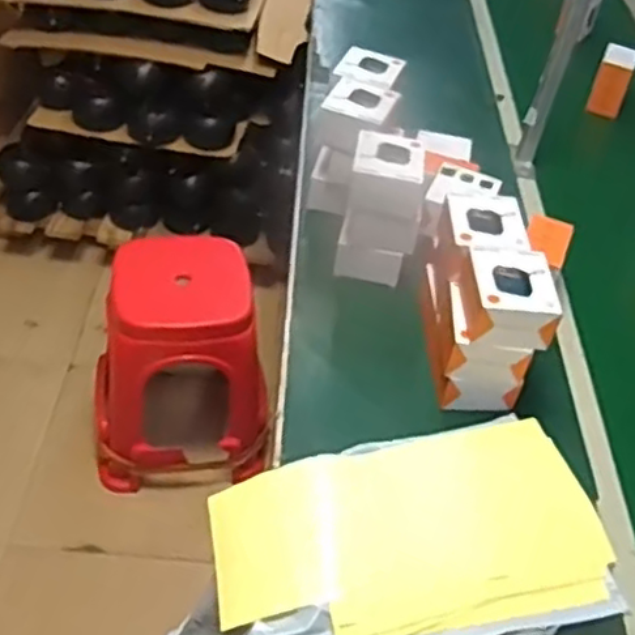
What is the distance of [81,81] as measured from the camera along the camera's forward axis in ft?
6.15

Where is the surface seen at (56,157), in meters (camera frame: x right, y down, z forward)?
(-0.623, -0.382, 1.951)

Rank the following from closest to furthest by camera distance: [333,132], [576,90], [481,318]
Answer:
[481,318]
[333,132]
[576,90]

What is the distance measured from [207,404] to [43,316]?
1.654 ft

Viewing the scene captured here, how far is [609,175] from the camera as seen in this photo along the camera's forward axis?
147.8 centimetres

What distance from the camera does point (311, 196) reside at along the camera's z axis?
129.8cm

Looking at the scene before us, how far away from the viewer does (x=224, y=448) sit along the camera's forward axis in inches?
64.25

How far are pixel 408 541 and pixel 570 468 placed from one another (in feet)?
0.72

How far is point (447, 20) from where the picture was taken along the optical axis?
1.80 m

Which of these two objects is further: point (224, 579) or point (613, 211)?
point (613, 211)

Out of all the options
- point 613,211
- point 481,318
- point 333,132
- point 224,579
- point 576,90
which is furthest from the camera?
point 576,90

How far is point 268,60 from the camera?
1893 millimetres

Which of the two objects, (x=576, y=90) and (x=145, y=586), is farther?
(x=576, y=90)

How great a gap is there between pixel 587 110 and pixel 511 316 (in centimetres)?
84.1

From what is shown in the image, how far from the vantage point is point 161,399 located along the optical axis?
1.83 meters

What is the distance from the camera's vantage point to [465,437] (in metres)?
0.95

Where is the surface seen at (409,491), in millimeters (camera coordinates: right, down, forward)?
(104, 198, 924)

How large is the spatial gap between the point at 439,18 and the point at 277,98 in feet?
1.35

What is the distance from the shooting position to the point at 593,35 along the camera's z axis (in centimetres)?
179.6

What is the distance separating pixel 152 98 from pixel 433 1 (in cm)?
67.9

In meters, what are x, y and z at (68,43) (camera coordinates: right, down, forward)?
(-0.566, -0.623, 1.858)

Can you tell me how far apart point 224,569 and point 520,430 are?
1.249 feet

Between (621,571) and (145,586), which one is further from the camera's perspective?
(145,586)
